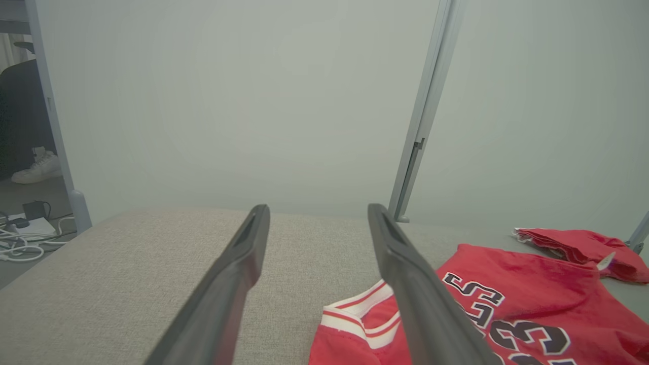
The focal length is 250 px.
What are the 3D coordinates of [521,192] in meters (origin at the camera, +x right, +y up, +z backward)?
(0.675, 0.007, -0.831)

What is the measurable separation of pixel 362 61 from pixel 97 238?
26.12 inches

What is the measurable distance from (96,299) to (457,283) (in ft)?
1.30

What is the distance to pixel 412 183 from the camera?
79.7 cm

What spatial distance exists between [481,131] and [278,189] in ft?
2.10

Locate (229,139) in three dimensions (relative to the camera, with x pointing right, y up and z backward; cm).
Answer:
(-26.3, 15.6, -69.3)

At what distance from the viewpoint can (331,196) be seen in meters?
0.78

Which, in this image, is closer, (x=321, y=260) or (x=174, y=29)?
(x=321, y=260)

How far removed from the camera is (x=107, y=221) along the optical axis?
0.42 meters

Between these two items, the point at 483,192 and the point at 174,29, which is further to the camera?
the point at 483,192

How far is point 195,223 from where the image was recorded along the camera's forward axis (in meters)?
0.42

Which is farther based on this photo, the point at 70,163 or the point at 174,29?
the point at 70,163

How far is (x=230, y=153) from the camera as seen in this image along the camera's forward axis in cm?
70.9

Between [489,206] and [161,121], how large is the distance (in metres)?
1.05

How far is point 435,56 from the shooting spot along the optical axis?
2.133ft

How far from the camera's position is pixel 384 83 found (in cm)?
66.4

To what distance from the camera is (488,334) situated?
0.25 meters
